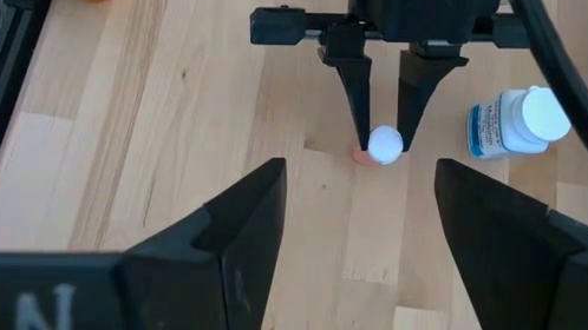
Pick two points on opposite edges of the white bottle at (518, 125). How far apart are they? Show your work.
Real size: about 4.8 cm
Endpoints: (513, 90), (522, 153)
Size in pixels = sqrt((522 - 513)^2 + (153 - 90)^2) = 64 px
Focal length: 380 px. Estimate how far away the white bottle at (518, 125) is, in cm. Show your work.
Depth = focal length * real size / size in pixels = 380 * 4.8 / 64 = 28.5 cm
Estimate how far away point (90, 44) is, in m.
0.325
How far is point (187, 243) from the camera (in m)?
0.062
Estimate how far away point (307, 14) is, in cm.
23.2
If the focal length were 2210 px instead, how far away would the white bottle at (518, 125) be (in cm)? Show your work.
Depth = focal length * real size / size in pixels = 2210 * 4.8 / 64 = 165.8 cm
